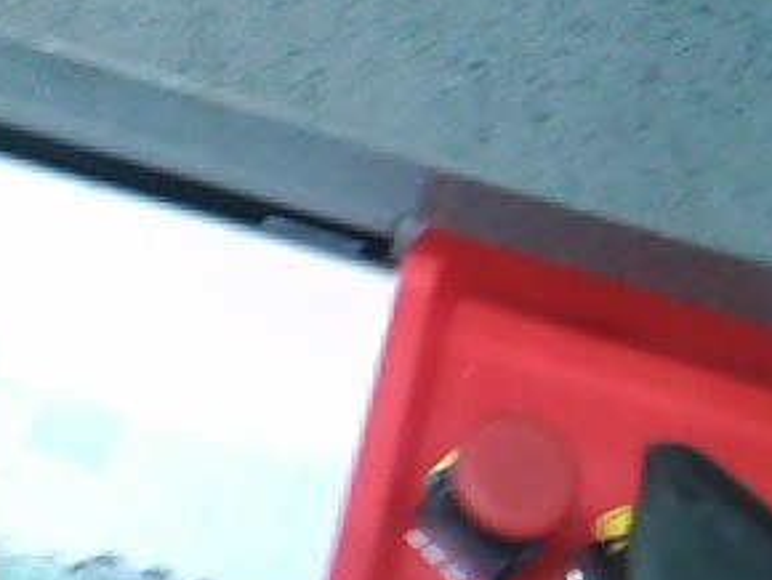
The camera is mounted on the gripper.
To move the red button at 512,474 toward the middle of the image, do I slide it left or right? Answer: left
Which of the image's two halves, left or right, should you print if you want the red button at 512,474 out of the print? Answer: left
